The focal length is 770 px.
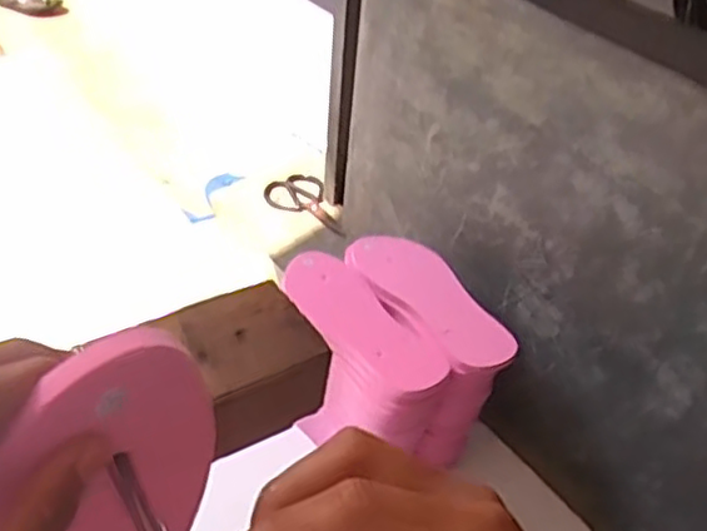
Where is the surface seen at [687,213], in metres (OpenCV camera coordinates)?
(0.288, -0.045, 0.684)

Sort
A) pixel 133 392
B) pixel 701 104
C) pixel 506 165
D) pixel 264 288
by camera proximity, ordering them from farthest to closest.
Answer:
pixel 506 165
pixel 701 104
pixel 264 288
pixel 133 392

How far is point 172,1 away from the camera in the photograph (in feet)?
7.12

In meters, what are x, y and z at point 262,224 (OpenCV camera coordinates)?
(-0.146, -0.065, 1.232)

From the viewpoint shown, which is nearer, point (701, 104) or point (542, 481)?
point (701, 104)

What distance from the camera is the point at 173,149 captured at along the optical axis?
1.62 m

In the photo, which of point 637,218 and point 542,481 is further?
point 542,481

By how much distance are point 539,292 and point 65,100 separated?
1541 mm

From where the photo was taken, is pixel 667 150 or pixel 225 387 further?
pixel 667 150

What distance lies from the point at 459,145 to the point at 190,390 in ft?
2.25

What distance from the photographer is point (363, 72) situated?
1.01m

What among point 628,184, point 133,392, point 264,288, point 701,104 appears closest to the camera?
point 133,392

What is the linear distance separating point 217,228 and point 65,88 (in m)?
1.00

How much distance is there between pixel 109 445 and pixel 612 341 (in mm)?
643

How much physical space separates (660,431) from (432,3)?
0.51 m

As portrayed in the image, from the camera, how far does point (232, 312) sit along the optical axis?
0.34 meters

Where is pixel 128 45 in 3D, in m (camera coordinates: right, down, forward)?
(-0.604, -0.589, 2.051)

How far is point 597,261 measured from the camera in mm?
787

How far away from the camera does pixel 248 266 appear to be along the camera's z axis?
117.8 cm

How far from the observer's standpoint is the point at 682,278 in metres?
0.71

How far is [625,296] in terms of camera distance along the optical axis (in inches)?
30.31

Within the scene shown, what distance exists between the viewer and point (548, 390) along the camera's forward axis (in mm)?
901

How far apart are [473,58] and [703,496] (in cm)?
49.7
